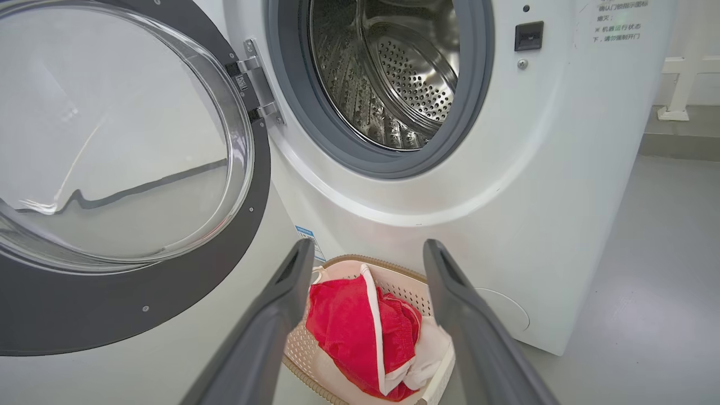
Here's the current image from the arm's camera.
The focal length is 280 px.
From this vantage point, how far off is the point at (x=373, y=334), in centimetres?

I'd estimate 41.8 centimetres.

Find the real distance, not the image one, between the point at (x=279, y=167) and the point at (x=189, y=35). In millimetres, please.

Close to 269 millimetres.

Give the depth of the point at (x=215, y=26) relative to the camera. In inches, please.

16.8 inches.

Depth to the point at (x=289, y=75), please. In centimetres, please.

44.7 centimetres, roughly.

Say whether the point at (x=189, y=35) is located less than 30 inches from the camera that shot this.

Yes

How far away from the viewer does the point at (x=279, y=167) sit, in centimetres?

Its depth is about 58.7 centimetres.

